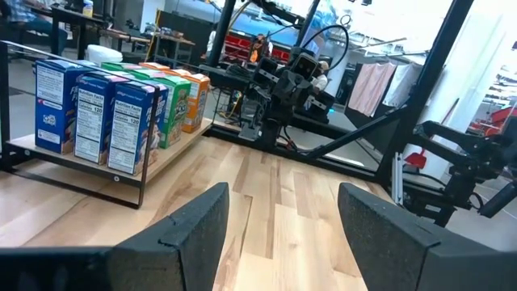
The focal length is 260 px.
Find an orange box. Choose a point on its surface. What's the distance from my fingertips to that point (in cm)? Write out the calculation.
Where the fingertips would meet: at (285, 193), depth ~ 11.0 cm
Orange box: at (199, 81), depth ~ 55.8 cm
Forward = object depth - fingertip depth = 55.8 - 11.0 = 44.8 cm
Right of the fingertips ~ -14.0 cm
Down from the fingertips ~ -16.1 cm
Total distance = sqrt(forward**2 + right**2 + down**2) = sqrt(44.8**2 + (-14.0)**2 + (-16.1)**2) = 49.6 cm
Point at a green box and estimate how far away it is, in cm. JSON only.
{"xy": [178, 85], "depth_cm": 45.8}
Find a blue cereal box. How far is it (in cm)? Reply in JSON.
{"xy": [133, 95], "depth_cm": 32.1}
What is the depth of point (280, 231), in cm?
42.1
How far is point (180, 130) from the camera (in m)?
0.53
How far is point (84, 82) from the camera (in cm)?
33.1
